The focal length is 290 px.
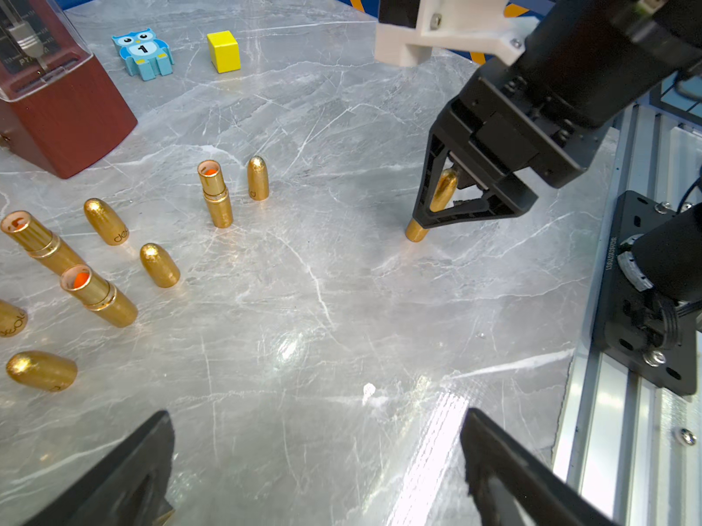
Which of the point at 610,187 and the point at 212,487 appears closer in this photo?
the point at 212,487

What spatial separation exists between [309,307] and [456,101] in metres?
0.161

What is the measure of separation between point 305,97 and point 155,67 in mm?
179

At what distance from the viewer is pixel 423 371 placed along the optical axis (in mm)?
227

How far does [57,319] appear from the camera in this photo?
0.190 metres

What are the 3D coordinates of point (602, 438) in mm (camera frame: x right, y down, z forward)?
(175, 115, 232)

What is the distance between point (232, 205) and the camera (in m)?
0.263

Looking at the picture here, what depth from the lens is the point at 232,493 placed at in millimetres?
169

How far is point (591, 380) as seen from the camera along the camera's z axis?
0.251 metres

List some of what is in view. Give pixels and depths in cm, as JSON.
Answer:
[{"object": "loose cap", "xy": [258, 179], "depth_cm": 25.2}, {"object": "metronome", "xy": [20, 83], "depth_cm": 19.3}, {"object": "table", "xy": [316, 296], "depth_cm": 23.7}, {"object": "opened tubes", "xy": [215, 195], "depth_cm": 21.7}]

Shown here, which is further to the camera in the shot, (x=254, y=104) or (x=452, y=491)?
(x=254, y=104)

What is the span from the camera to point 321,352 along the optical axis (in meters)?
0.218

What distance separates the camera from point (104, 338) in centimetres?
19.1

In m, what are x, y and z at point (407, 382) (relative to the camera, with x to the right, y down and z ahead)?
(0.039, 0.080, 0.221)

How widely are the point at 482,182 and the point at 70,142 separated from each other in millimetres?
329

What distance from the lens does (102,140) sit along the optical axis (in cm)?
25.3

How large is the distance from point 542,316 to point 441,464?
147mm

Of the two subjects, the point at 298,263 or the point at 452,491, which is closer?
the point at 452,491
